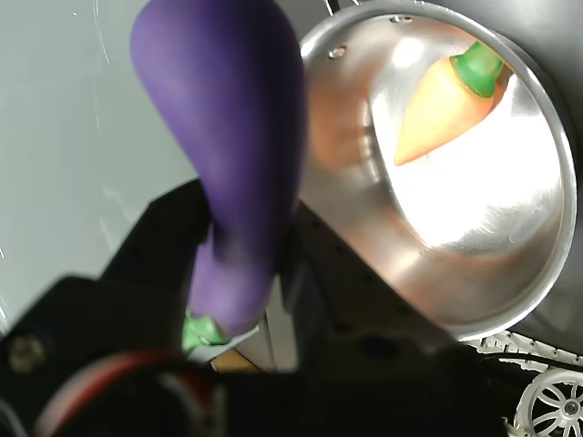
Prompt: Depth comparison between pixel (544, 237) and pixel (513, 352): which is farther?
Response: pixel (513, 352)

Prompt: Estimate the camera's range to the toy carrot at pixel (451, 104).
Response: 9.2 inches

Prompt: Between the toy carrot at pixel (451, 104) and pixel (446, 125), what's the distance?
Response: 0.8 inches

Prompt: From where this photo was taken, how far away is pixel (536, 294)?
Response: 6.7 inches

Prompt: please estimate depth for pixel (20, 279)
Response: 15.2 inches

Prompt: What's the depth to pixel (31, 163)?
Response: 14.5 inches

